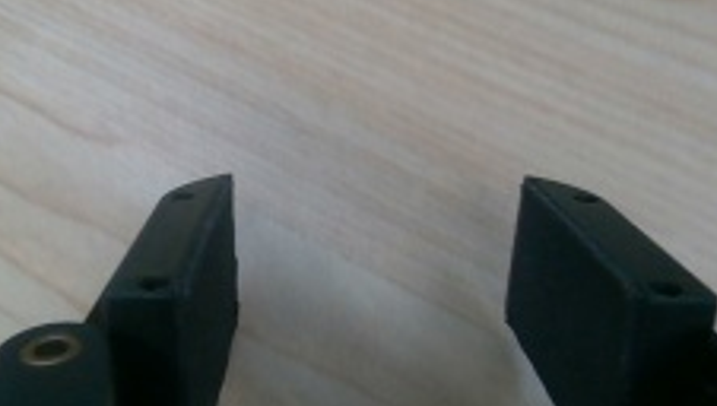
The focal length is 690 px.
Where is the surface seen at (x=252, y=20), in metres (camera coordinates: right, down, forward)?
(-0.022, -0.038, 0.141)

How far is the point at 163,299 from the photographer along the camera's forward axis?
0.068m

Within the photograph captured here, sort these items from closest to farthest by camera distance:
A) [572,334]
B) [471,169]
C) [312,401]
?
[572,334]
[312,401]
[471,169]

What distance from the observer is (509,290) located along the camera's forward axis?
0.117 m

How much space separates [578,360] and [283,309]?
0.049 meters

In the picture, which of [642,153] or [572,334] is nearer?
[572,334]

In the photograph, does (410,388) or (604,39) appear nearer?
(410,388)

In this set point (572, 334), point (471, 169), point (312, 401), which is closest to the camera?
point (572, 334)

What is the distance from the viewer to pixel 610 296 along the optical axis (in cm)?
7.6

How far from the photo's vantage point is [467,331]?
115mm

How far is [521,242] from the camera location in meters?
0.096

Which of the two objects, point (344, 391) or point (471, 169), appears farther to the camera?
point (471, 169)

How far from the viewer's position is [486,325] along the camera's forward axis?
11.6cm

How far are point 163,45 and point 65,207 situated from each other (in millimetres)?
39

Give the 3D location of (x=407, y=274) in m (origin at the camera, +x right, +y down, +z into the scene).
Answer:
(0.008, 0.012, 0.119)

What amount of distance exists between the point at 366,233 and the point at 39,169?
60 millimetres

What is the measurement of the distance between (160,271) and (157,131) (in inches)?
2.37

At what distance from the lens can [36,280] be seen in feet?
0.365

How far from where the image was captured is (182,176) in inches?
4.85

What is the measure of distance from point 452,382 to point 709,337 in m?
0.046

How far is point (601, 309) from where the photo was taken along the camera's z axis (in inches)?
3.05

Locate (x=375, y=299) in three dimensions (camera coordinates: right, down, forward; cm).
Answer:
(0.3, 1.6, 11.6)

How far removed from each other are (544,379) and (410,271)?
0.098 feet
